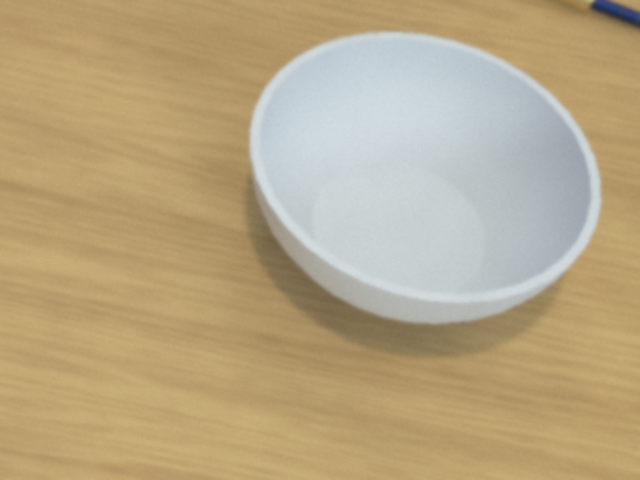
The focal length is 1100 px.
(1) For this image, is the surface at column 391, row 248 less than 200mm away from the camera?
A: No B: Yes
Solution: A
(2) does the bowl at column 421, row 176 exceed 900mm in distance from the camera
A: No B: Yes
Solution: A
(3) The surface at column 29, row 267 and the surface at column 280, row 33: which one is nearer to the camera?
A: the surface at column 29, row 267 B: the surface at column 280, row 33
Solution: A
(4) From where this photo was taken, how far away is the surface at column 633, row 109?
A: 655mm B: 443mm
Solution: B
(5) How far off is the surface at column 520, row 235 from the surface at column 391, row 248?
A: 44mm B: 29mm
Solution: A
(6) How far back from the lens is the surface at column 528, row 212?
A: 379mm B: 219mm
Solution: A
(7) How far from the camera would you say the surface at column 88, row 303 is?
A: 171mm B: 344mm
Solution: B
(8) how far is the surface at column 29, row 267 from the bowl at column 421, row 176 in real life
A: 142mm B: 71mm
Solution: A
